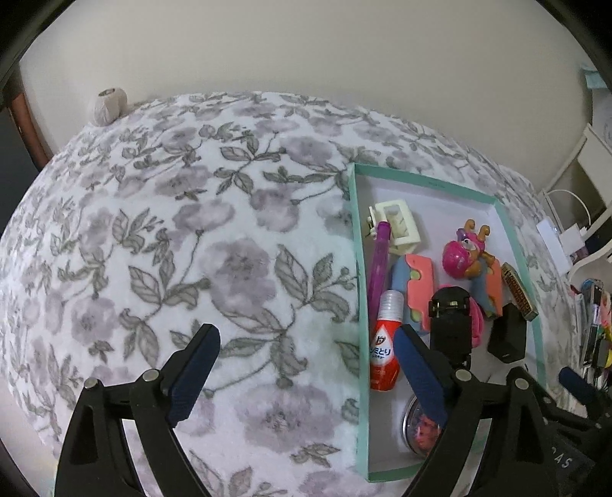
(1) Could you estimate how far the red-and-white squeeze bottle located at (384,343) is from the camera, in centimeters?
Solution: Roughly 15.3 cm from the viewpoint.
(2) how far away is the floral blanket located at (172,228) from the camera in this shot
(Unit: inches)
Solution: I'd say 8.6 in.
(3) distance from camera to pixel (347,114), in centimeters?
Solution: Maybe 35.4 cm.
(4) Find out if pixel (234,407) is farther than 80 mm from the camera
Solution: yes
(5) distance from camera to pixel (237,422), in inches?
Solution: I'd say 5.6 in.
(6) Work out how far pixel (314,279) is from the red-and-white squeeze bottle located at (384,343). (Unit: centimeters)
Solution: The distance is about 8.2 cm.
